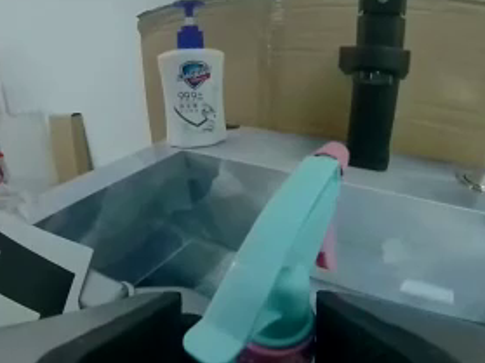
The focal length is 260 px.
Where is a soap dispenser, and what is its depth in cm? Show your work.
Pixel: (192, 89)
Opposite edges: (160, 73), (223, 72)
Size in pixels = sqrt((223 - 160)^2 + (73 - 72)^2) = 63 px
Actual size ≈ 7.3 cm
Distance from the camera = focal length * actual size / size in pixels = 260 * 7.3 / 63 = 30.1 cm
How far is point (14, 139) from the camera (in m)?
0.725
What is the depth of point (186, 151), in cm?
31.4
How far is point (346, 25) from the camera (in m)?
0.303
